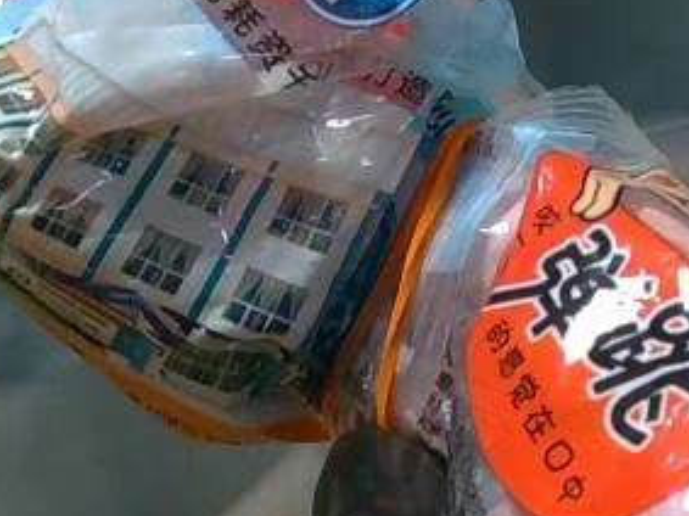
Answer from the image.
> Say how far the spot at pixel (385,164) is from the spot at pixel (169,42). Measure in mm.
20
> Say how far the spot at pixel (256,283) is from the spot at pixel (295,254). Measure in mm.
4
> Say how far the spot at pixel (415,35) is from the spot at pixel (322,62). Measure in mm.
9
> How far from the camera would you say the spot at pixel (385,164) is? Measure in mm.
86
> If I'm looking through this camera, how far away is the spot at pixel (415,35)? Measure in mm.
85
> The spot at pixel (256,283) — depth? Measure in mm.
86
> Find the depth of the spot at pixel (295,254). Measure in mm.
86
